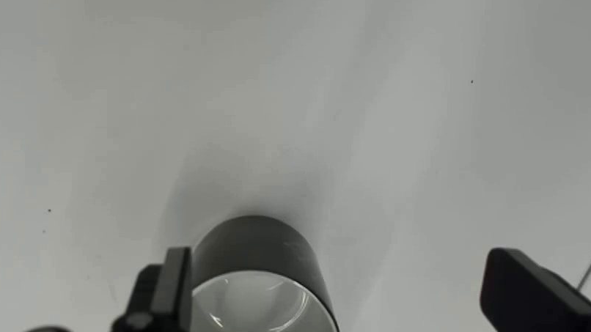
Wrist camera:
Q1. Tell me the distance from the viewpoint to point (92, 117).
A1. 314 millimetres

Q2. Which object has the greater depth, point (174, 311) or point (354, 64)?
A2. Point (354, 64)

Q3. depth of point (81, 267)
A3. 326 millimetres

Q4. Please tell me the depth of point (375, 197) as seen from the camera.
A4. 328 millimetres

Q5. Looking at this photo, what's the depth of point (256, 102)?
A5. 318 millimetres

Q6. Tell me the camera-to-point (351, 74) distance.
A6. 318 millimetres

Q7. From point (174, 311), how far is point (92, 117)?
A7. 228 millimetres

